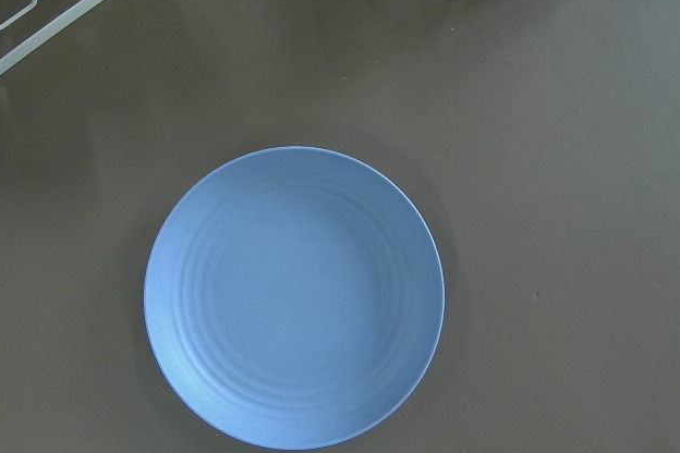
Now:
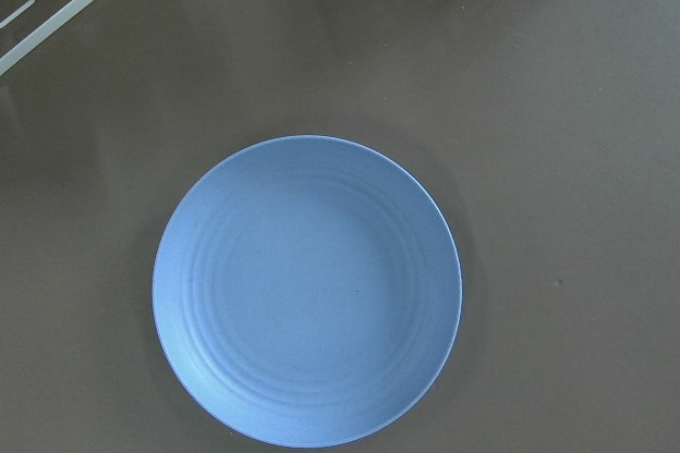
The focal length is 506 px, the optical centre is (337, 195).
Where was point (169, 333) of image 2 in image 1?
[159, 335]
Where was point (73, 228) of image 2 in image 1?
[66, 229]
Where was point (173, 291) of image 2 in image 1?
[164, 294]
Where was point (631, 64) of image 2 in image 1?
[609, 90]
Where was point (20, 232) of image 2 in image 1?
[12, 232]
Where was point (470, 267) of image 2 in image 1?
[452, 278]
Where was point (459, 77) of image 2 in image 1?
[447, 96]
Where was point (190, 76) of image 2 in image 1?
[187, 85]
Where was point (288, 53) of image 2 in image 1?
[283, 66]
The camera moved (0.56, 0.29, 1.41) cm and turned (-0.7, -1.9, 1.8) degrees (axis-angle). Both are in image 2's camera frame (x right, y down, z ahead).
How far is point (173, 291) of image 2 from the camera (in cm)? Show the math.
Match in image 1: (164, 294)
Lens distortion: small
Corrected for the turn = (164, 294) rotated by (0.7, 1.9, -1.8) degrees = (186, 292)
Parallax in x = 186 - 173 = 13 px
Pixels from centre = 186 - 337 = -151 px
Depth = (focal length * move right - pixels from centre * move ahead) / parallax = (506 * 0.56 - (-151) * 1.41) / 13 = (283.36 - (-212.91)) / 13 = 496.27 / 13 = 38.2 cm
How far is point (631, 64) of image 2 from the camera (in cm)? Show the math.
Match in image 1: (609, 90)
Lens distortion: small
Corrected for the turn = (609, 90) rotated by (0.7, 1.9, -1.8) degrees = (628, 73)
Parallax in y = 73 - 64 = 9 px, too small to triangulate
Depth ~ 40.4 cm
